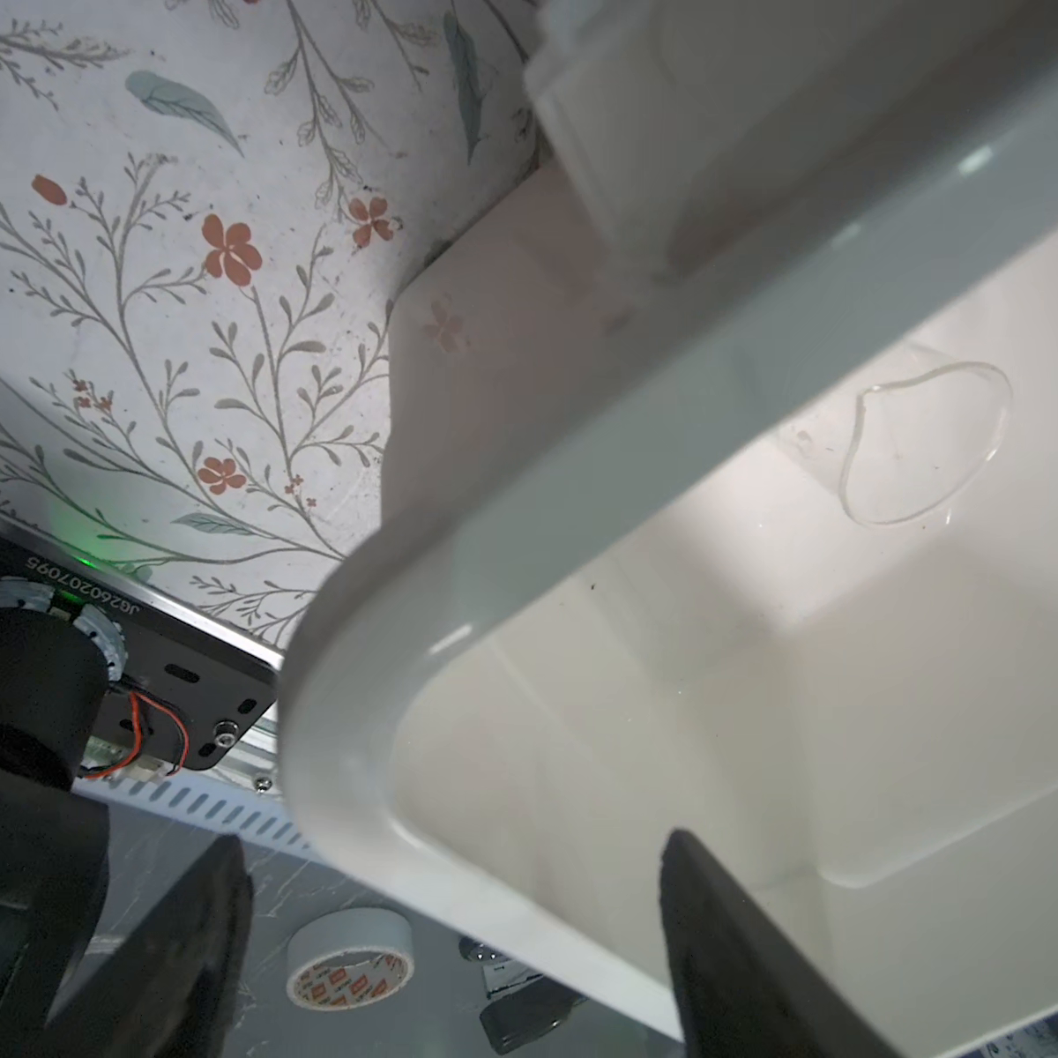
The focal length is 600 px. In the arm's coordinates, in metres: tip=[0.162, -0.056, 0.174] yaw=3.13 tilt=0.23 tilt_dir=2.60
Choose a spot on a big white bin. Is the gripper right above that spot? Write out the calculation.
Big white bin: pixel (959, 718)
Going straight down, the gripper lands at: (447, 873)
Error right in the picture ≈ 0.271 m
Error up in the picture ≈ -0.133 m, ignoring height (the point only appears above the landing spot because of the viewpoint)
Picture right, in the arm's axes = (cos(yaw), sin(yaw)) = (cos(3.13), sin(3.13)) = (-1.000, 0.012)
Picture up, in the arm's axes = (-sin(yaw), cos(yaw)) = (-0.012, -1.000)
Move = error right * picture right + error up * picture up = 0.271 * (-1.000, 0.012) + (-0.133) * (-0.012, -1.000) = (-0.269, 0.136) m
New position = tip + move = (0.162, -0.056) + (-0.269, 0.136) = (-0.107, 0.080) m
Length of the move = sqrt((-0.269)^2 + 0.136^2) = 0.301 m
Lined up (within 0.02 m)? 0.301 >= 0.02, so no
